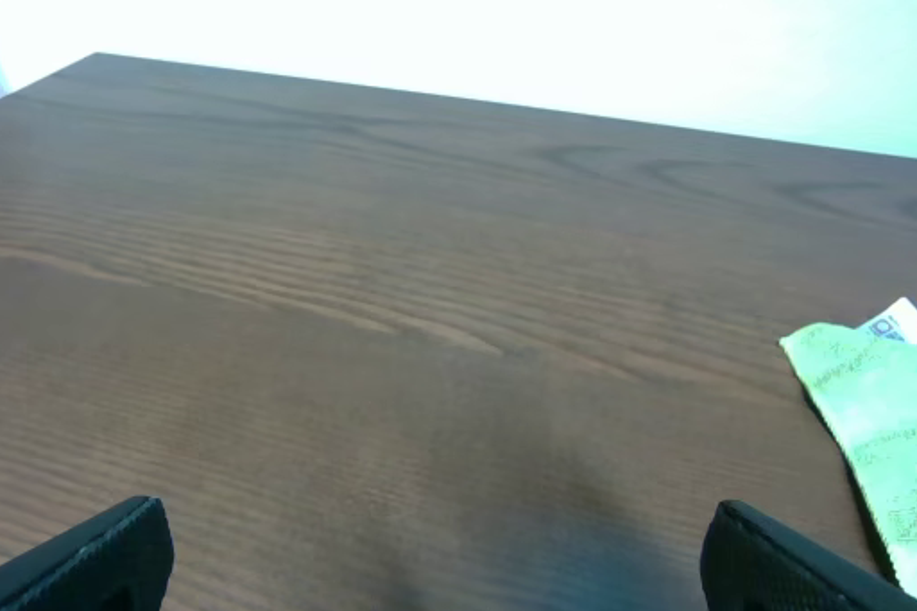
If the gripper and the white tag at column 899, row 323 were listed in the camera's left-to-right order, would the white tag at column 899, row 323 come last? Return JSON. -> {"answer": "yes"}
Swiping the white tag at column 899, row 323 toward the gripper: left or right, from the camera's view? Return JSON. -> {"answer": "left"}
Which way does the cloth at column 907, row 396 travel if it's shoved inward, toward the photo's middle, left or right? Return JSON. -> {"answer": "left"}
